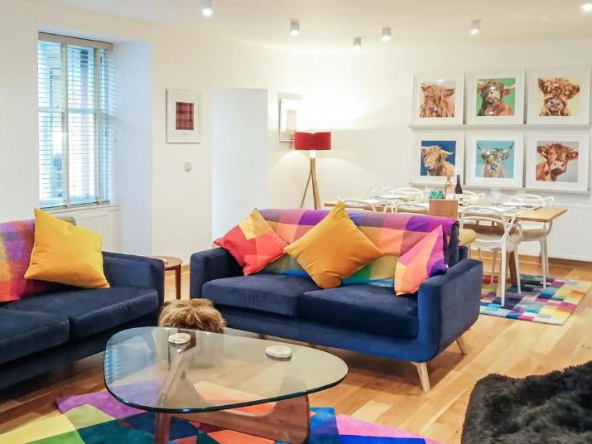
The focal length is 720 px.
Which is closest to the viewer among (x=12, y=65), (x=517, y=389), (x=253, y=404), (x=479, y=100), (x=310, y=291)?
(x=253, y=404)

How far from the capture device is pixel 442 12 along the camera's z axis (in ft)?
19.9

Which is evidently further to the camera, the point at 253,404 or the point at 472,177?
the point at 472,177

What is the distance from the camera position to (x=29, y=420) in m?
3.45

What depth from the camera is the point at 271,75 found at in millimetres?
8504

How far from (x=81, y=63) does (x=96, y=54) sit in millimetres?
197

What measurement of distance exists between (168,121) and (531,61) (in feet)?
13.3

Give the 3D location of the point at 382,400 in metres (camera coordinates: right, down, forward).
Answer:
(0.46, 0.96, 3.88)

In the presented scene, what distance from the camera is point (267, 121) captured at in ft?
27.6

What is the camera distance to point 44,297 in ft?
13.6

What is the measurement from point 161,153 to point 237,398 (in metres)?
4.60

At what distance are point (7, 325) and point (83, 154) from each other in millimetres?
3676

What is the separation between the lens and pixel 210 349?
3.29 metres

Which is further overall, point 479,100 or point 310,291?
point 479,100

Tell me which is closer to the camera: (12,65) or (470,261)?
(470,261)

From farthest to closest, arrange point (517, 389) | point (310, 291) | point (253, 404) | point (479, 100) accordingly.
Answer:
point (479, 100), point (310, 291), point (517, 389), point (253, 404)

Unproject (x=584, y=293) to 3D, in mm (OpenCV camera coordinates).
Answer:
(2602, 645, 6615)

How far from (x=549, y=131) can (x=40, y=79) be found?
5.31 m

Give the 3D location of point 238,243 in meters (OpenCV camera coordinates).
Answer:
(-0.40, 0.15, 4.92)

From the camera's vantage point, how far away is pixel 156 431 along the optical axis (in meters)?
2.93

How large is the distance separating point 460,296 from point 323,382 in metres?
1.60

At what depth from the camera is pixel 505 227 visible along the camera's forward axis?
605cm

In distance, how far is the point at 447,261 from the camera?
4.45 metres
